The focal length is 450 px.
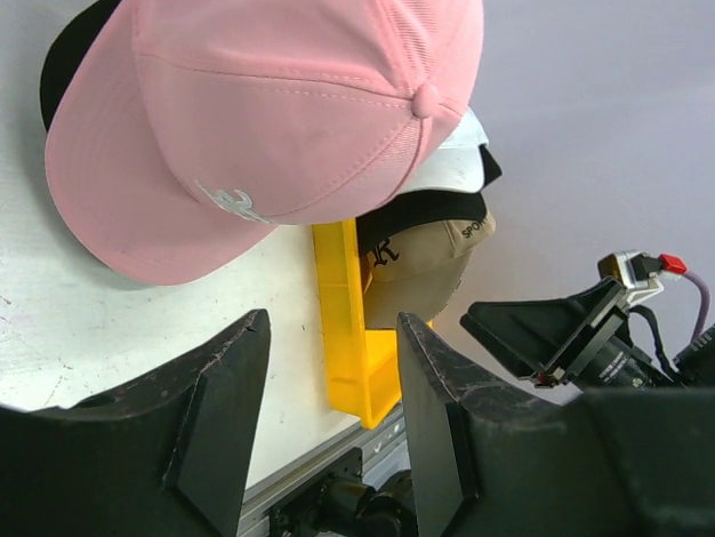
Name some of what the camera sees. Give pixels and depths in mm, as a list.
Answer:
- pink cap (265,119): 192 mm
- black cap (65,64): 249 mm

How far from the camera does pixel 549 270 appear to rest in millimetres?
723

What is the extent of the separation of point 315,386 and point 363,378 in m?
0.064

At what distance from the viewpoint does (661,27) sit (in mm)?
658

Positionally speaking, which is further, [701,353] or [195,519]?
[701,353]

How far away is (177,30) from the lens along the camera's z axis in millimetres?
192

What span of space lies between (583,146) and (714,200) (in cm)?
18.8

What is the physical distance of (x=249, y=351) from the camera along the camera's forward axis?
12.4 cm

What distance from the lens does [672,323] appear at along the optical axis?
635 mm

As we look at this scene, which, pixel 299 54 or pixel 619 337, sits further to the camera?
pixel 619 337

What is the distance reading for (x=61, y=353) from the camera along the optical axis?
0.287 metres

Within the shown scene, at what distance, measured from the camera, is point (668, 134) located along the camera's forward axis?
655 mm

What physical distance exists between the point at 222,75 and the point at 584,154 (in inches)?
26.24

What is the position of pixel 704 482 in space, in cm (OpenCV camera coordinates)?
(2.3, 1.4, 3.0)

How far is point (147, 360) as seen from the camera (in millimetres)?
345

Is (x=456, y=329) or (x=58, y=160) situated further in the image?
(x=456, y=329)

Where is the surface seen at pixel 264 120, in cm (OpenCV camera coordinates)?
(-4.0, -6.4, 19.3)

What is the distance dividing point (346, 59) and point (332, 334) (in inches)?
16.03
